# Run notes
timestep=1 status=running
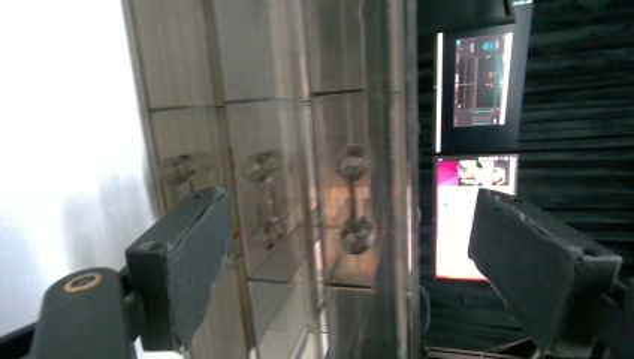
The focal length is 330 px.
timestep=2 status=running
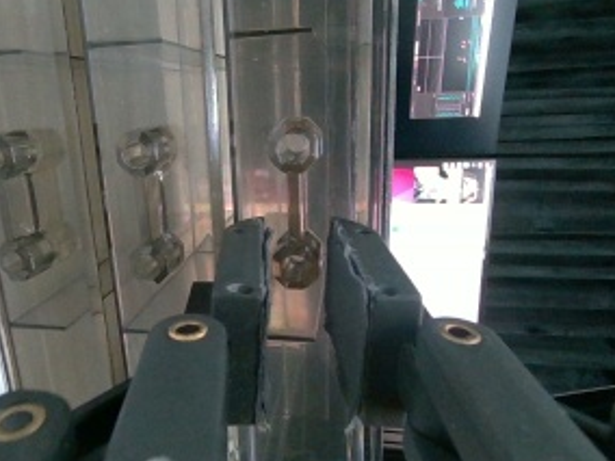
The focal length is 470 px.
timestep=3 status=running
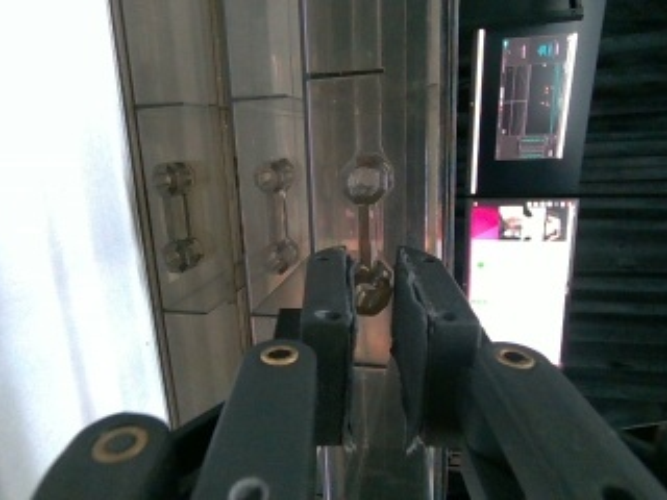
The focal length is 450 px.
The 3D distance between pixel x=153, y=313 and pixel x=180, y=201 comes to 45 mm.
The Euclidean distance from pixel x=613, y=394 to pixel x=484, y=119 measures 1275 mm.
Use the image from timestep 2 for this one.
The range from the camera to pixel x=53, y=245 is 112 mm.
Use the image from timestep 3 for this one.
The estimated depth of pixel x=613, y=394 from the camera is 1899 mm.
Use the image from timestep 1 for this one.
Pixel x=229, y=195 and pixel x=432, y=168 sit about 1629 mm from each other.
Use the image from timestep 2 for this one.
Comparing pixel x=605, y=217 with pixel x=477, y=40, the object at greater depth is pixel x=605, y=217.
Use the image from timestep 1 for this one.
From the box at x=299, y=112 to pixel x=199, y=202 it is 48 mm.
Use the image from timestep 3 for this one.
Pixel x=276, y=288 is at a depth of 148 mm.
